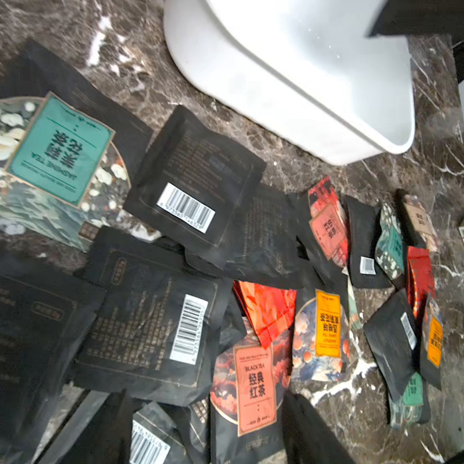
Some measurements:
Along the direction of approach, how far does the salmon sachet at pixel (253, 390) lie ahead of the tips? Tell me briefly. Answer: Estimated 0.071 meters.
How far left/right must the TCP travel to sit in line with the salmon sachet at pixel (253, 390)? Tell me briefly. Answer: Maybe 0.028 meters to the right.
